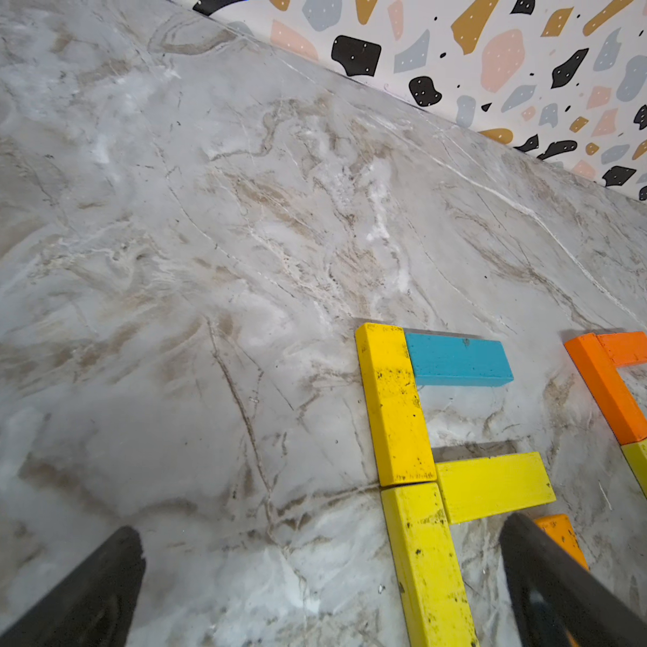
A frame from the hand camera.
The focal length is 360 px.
(1) Q: in the gripper's own frame, how should the end effector translate to align with the long yellow plank near <438, 616>? No need to be exact.
Solution: You point straight at the long yellow plank near <438, 616> after moving 60 millimeters right and 97 millimeters down.
(2) sideways offset the orange block near <596, 367> vs gripper
No need to be exact.
Solution: To line the gripper up with the orange block near <596, 367>, it needs to move 248 millimeters right.
(3) how much to nudge the hand left or right for the blue block near <449, 360>
No need to be exact.
Solution: The side offset from the fingertips to the blue block near <449, 360> works out to 94 millimeters right.
(4) How much does the wrist need to advance for the fingertips to be even with the long yellow plank near <438, 616>? No need to be exact.
Solution: The forward distance from the fingertips along the approach axis to the long yellow plank near <438, 616> is 33 millimeters.
(5) What advance is still needed to bring the fingertips level with the blue block near <449, 360>? No need to be exact.
Solution: For the fingertips to be even with the blue block near <449, 360>, the arm must advance 147 millimeters.
